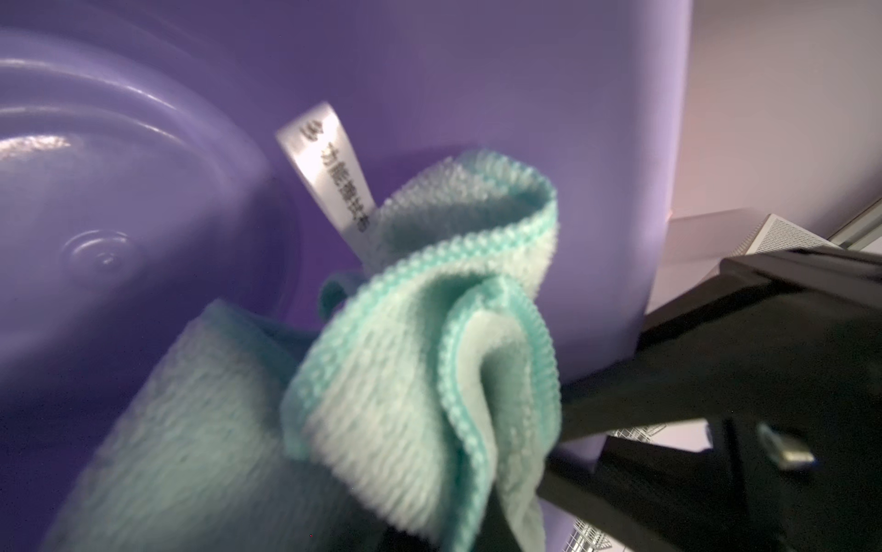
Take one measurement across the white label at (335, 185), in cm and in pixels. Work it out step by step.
Physical size ≈ 1.1 cm
Edges: (314, 199), (361, 170)
Size in the image = √((361 − 314)² + (199 − 170)²) = 55 px
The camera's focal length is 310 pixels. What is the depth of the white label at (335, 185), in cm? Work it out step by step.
Distance from the camera = focal length × physical size ÷ size in the image = 310 × 1.1 ÷ 55 = 6.2 cm
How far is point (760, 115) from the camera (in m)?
0.475
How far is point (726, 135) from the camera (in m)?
0.509
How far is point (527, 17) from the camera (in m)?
0.051
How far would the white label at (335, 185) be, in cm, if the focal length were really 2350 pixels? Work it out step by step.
Distance from the camera = focal length × physical size ÷ size in the image = 2350 × 1.1 ÷ 55 = 47.0 cm
